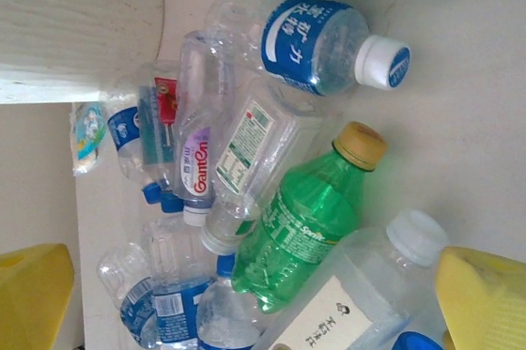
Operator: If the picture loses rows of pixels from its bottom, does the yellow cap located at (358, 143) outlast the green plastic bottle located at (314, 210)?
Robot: Yes.
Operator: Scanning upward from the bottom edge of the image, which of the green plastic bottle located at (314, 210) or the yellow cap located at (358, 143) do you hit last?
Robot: The yellow cap.
